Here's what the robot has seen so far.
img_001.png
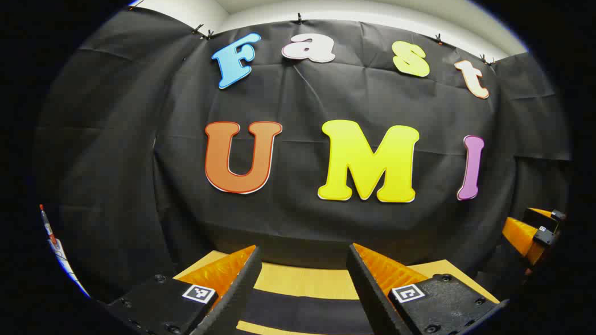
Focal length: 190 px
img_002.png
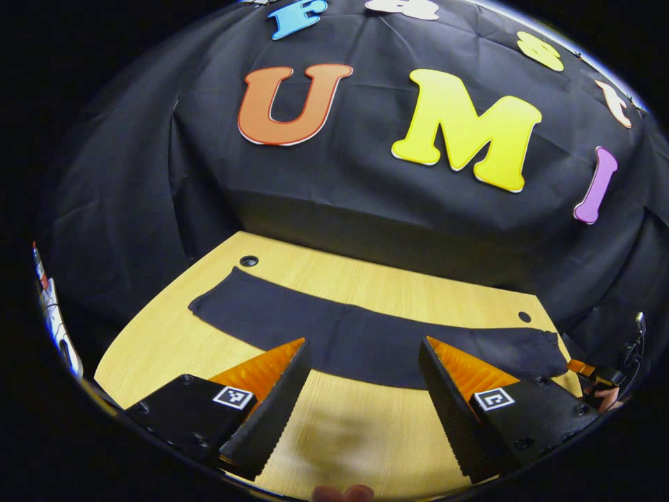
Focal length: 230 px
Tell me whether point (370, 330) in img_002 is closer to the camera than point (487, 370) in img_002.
no
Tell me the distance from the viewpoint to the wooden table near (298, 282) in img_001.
approximately 19.8 inches
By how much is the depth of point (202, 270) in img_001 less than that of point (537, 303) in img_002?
17.7 inches
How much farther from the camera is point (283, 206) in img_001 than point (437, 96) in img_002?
9.3 inches
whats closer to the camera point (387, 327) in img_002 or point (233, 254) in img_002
point (387, 327) in img_002
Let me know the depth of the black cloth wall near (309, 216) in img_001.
approximately 22.5 inches
